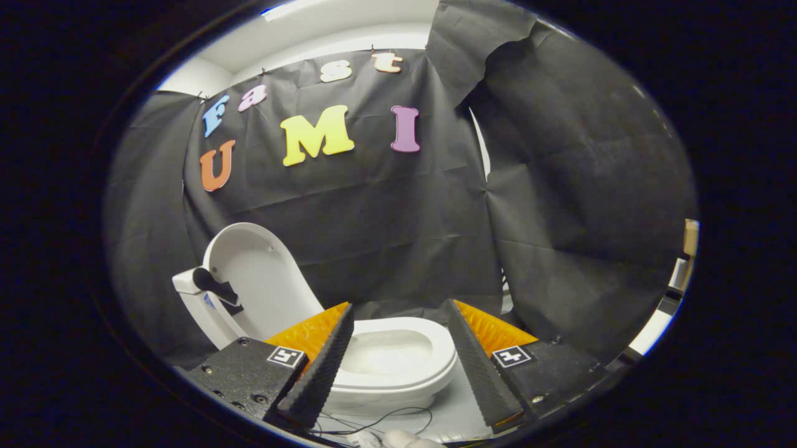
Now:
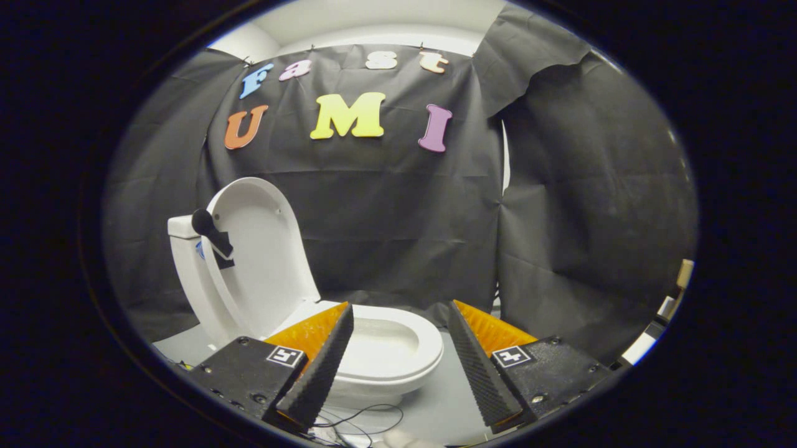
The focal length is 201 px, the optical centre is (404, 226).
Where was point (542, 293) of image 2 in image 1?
[547, 274]
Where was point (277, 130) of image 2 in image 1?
[250, 163]
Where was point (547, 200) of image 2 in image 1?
[531, 178]
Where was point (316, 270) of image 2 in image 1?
[321, 294]
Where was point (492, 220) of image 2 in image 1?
[482, 209]
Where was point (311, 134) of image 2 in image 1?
[284, 161]
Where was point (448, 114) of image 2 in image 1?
[414, 112]
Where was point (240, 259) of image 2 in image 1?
[247, 303]
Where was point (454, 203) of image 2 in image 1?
[440, 199]
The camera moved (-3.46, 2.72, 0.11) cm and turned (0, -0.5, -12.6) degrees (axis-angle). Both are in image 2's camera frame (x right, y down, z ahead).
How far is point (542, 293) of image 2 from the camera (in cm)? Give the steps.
Same point in image 1: (547, 274)
Lens distortion: too large to triangulate
Depth ≈ 56.7 cm
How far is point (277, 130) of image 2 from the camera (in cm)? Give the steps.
Same point in image 1: (250, 163)
Lens distortion: too large to triangulate
Depth ≈ 82.6 cm
